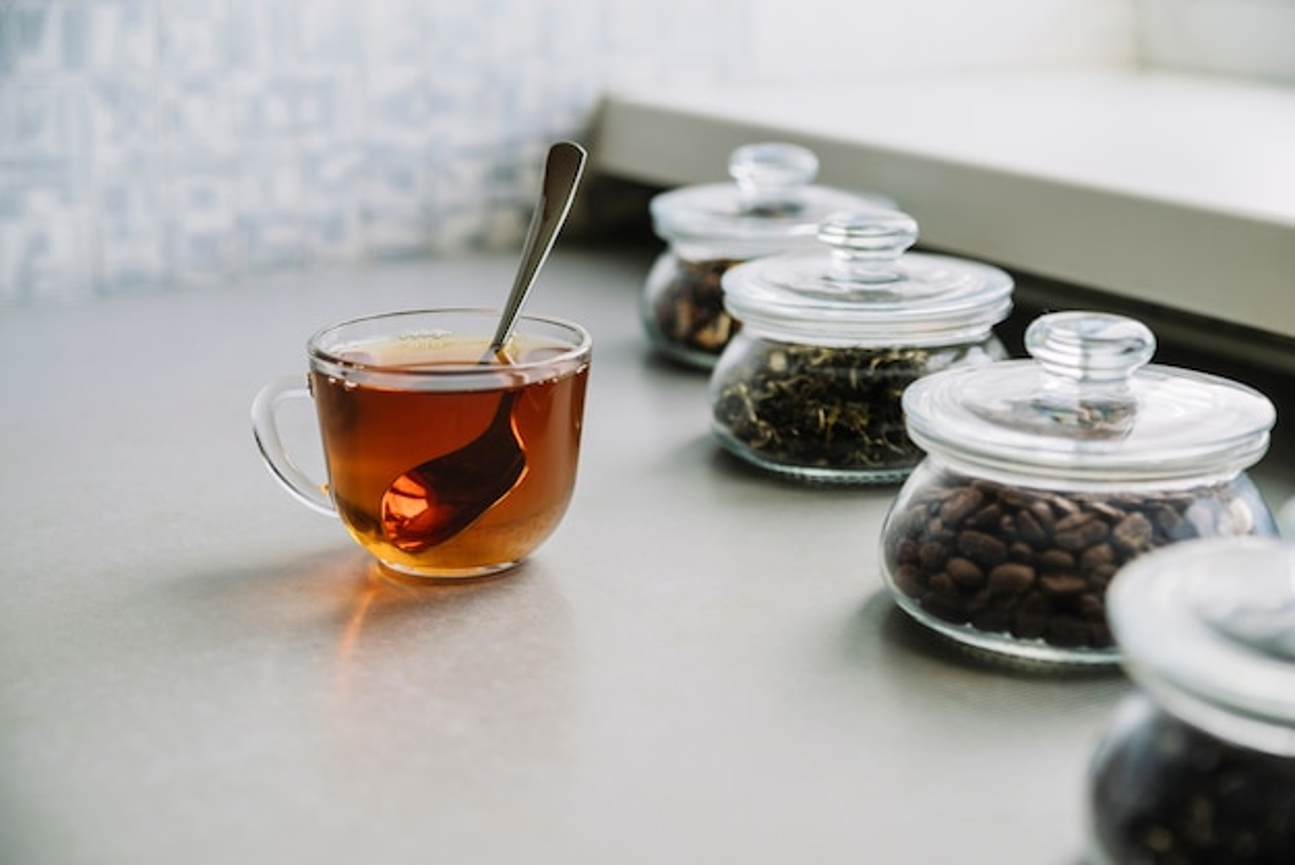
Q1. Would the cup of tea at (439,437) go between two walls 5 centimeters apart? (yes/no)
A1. No

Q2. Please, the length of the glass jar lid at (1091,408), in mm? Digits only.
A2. 106

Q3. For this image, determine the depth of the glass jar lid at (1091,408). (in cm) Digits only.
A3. 77.9

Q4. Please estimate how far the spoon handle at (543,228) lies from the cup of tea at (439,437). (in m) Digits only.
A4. 0.098

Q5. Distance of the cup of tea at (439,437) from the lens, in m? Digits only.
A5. 0.800

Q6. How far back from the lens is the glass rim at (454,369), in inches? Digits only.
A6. 31.4

